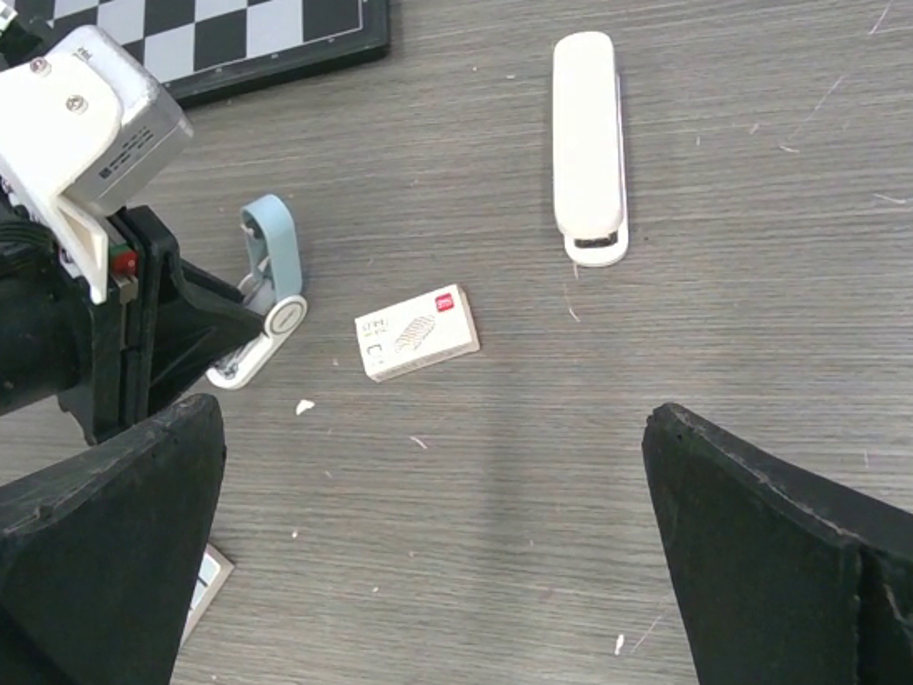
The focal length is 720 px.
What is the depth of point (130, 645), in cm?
10.6
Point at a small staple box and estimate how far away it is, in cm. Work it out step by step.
Location: (412, 335)
Endpoints: (362, 350), (471, 315)
Size in the image = sqrt((471 - 362)^2 + (350 - 315)^2) = 114 px
Actual size: about 5.5 cm
Depth = focal length * actual size / size in the image = 720 * 5.5 / 114 = 34.7 cm
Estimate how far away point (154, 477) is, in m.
0.115
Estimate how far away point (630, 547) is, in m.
0.307
